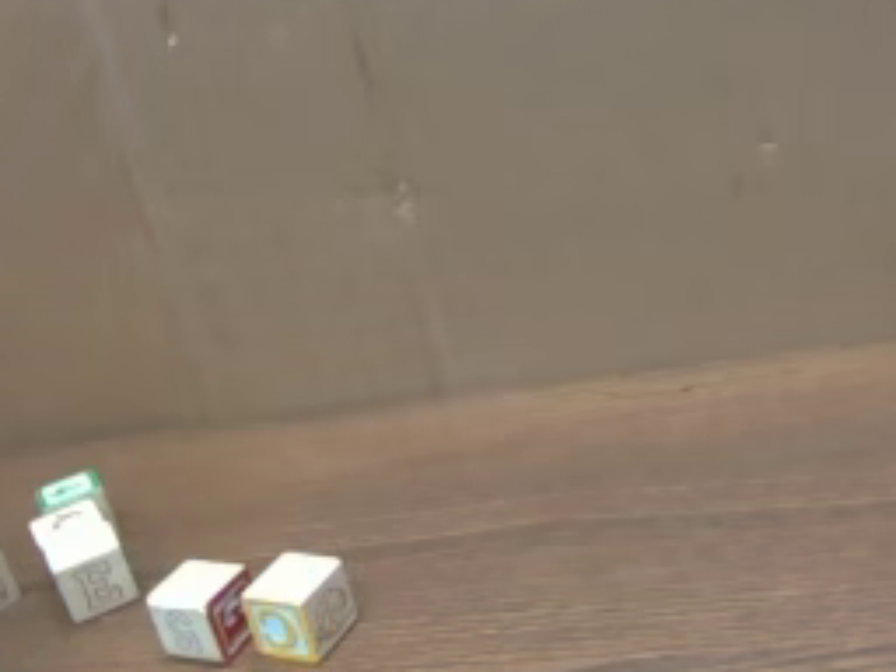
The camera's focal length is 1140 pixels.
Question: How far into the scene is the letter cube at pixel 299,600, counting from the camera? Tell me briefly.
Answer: 432 mm, roughly.

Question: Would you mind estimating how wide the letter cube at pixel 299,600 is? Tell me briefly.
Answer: Somewhere near 46 mm.

